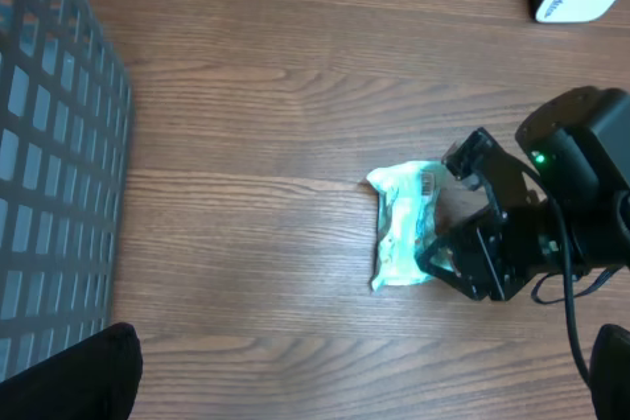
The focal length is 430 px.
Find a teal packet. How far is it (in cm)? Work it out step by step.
Location: (407, 182)
Opposite edges: (408, 163), (412, 284)
Size in pixels = √((412 − 408)² + (284 − 163)²) = 121 px
True size ≈ 12.3 cm
Depth = focal length × true size ÷ size in pixels = 430 × 12.3 ÷ 121 = 43.7 cm
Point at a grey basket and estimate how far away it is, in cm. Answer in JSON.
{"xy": [32, 90], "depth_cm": 24.5}
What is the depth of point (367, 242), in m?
0.445
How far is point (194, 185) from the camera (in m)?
0.438
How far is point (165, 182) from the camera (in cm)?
43.6
